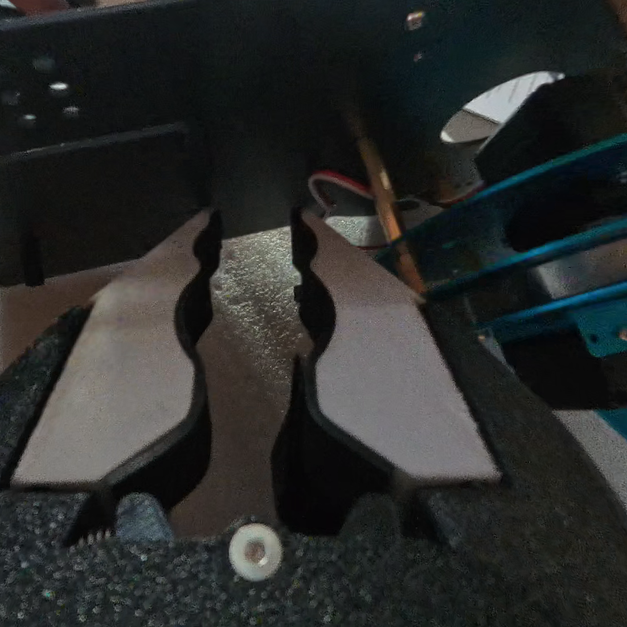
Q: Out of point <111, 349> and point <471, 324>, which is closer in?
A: point <111, 349>
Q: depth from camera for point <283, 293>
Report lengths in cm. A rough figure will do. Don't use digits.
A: twenty centimetres
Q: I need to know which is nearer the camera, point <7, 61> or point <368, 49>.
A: point <7, 61>
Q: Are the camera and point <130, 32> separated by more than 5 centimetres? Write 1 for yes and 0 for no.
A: 1
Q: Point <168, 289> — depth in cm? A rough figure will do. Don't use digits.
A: ten centimetres
